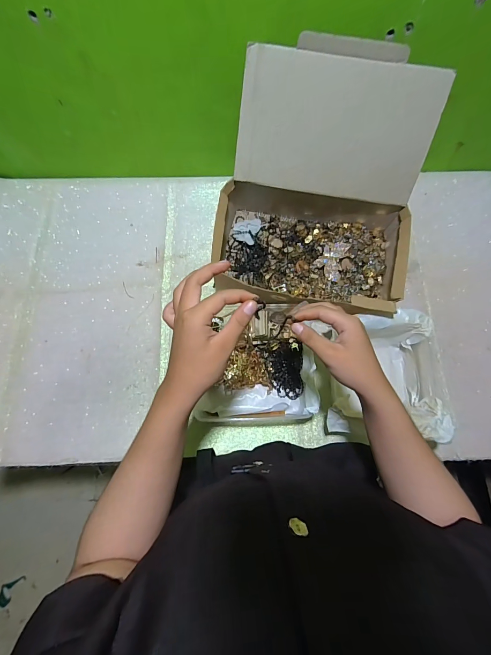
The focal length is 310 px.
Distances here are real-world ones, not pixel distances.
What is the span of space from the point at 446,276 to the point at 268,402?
1.440 feet

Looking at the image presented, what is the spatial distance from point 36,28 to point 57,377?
0.53m

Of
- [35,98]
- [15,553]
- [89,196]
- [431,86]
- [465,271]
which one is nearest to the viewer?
[431,86]

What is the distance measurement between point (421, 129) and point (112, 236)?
595 mm

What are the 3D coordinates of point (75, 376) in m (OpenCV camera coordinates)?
(-0.314, 0.090, 0.566)

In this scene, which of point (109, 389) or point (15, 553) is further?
point (15, 553)

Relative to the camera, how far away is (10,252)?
630mm

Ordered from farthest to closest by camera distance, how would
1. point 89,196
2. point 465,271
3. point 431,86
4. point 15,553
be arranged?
1. point 15,553
2. point 89,196
3. point 465,271
4. point 431,86

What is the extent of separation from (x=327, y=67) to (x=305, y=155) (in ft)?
0.39

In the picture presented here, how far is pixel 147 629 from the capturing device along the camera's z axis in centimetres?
17.4

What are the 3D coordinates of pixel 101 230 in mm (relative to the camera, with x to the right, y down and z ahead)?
(-310, -209, 655)

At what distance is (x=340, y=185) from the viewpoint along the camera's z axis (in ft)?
1.81

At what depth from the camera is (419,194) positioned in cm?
66.9

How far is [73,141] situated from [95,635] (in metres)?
0.76

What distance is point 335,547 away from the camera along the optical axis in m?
0.21

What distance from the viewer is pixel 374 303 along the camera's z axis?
49.5 cm

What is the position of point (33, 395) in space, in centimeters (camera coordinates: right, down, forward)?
(-38.4, 12.3, 55.3)

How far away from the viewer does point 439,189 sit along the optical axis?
0.67 m

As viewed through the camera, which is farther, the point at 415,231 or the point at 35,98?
the point at 415,231

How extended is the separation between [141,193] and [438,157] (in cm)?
64.3

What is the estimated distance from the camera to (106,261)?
63.0 centimetres

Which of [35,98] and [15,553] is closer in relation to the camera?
[35,98]

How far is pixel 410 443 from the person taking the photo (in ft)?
1.07
